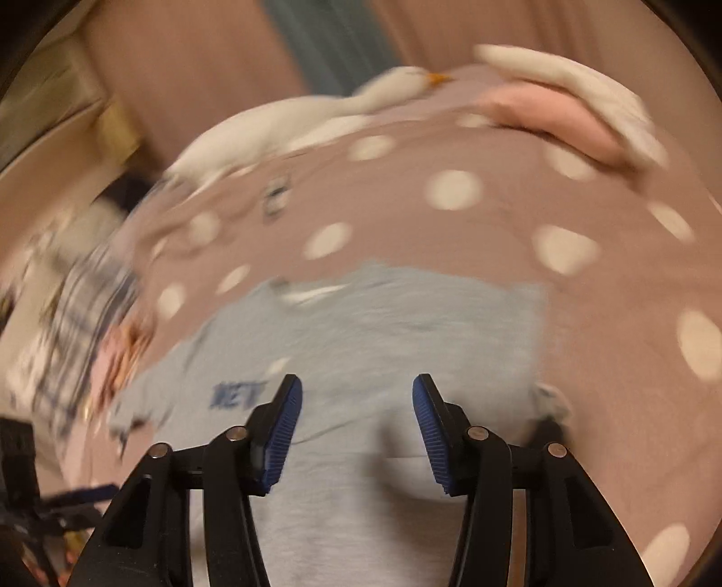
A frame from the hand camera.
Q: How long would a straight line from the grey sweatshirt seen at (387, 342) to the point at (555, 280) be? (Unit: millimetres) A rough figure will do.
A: Looks like 164mm.
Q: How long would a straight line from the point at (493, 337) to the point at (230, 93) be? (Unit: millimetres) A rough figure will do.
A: Looks like 1361mm.
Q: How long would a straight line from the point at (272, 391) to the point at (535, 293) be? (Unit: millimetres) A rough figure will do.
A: Looks like 260mm.
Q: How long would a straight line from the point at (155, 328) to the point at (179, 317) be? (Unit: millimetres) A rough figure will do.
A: Looks like 85mm.
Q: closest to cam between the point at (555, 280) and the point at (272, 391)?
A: The nearer one is the point at (555, 280).
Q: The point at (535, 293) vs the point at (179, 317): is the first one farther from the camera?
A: No.
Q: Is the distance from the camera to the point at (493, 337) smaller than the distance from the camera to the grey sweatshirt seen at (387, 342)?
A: Yes.
